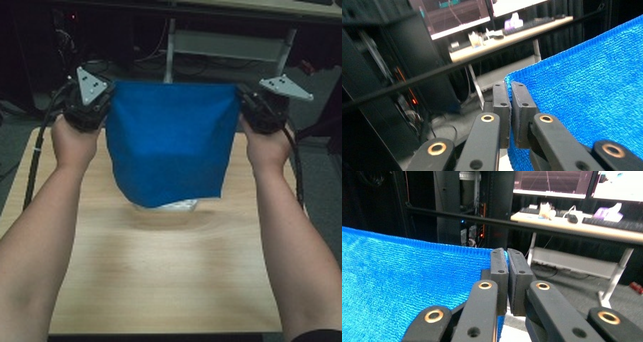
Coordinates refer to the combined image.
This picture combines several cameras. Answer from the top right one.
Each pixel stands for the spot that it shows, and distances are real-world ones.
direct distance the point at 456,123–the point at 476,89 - 0.44 m
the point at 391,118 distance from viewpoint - 1.15 m
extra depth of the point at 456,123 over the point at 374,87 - 0.58 m
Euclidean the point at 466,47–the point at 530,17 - 1.15 m
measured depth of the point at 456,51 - 1.25 m
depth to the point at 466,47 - 1.27 m
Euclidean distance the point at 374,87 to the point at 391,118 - 0.26 m
